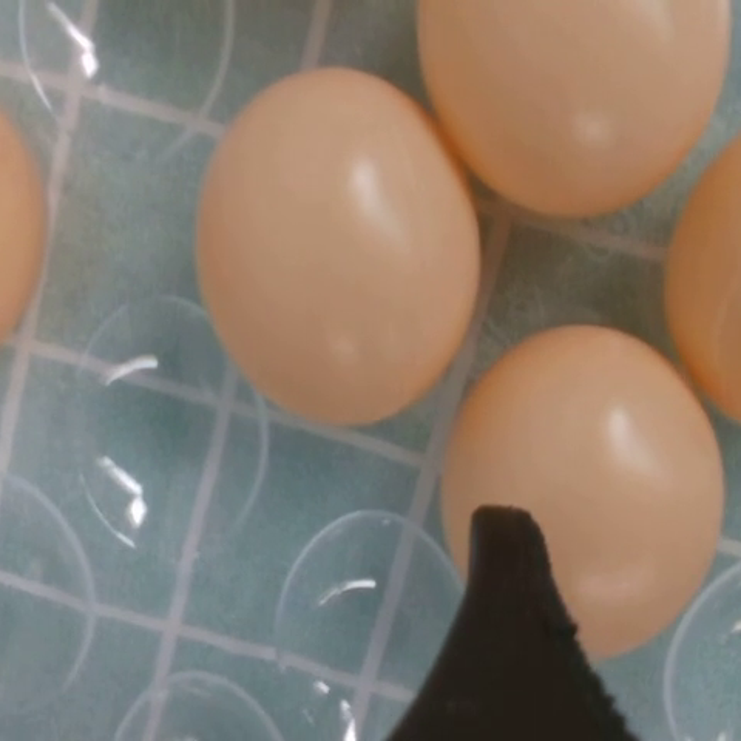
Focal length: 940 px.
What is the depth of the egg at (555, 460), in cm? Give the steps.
Physical size ≈ 4.2 cm
Endpoints: (463, 403), (712, 558)
Size in pixels = √((712 − 463)² + (558 − 403)²) = 293 px
Depth = focal length × physical size ÷ size in pixels = 940 × 4.2 ÷ 293 = 13.5 cm
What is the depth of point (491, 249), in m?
0.163
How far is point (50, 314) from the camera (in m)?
0.174
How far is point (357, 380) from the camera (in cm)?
13.0
